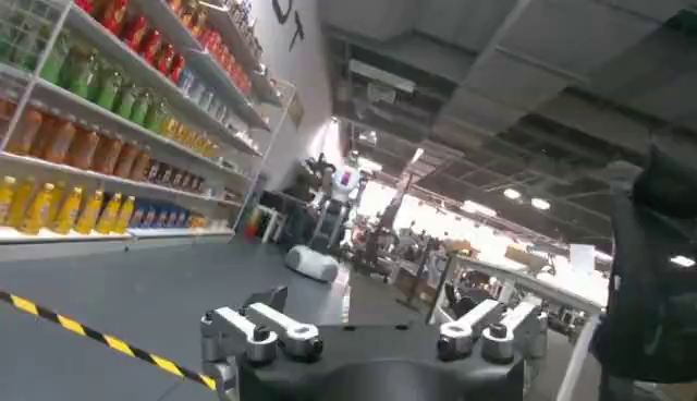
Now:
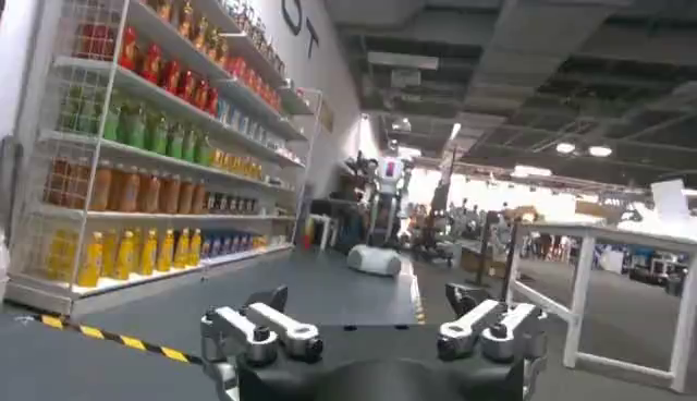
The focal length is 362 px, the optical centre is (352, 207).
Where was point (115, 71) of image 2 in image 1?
[70, 9]
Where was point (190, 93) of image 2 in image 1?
[153, 53]
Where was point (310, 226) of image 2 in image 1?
[256, 216]
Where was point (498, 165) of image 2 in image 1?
[450, 196]
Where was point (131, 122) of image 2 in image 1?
[78, 68]
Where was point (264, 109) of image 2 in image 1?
[231, 89]
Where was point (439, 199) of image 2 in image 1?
[388, 217]
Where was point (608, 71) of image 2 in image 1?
[560, 133]
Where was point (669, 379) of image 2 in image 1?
out of view
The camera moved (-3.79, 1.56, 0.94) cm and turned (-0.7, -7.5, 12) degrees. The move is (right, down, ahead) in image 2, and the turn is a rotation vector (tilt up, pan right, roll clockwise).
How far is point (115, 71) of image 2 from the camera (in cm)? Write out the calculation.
In image 1: (70, 9)
Lens distortion: small
With the camera's turn undone = (70, 9) rotated by (0.7, 7.5, -12) degrees = (107, 75)
Disparity in x = 107 - 115 = -8 px, too small to triangulate
Depth ≈ 143.7 cm
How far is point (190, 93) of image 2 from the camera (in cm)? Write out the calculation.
In image 1: (153, 53)
Lens distortion: small
With the camera's turn undone = (153, 53) rotated by (0.7, 7.5, -12) degrees = (184, 95)
Disparity in x = 184 - 190 = -6 px, too small to triangulate
Depth ≈ 207.0 cm
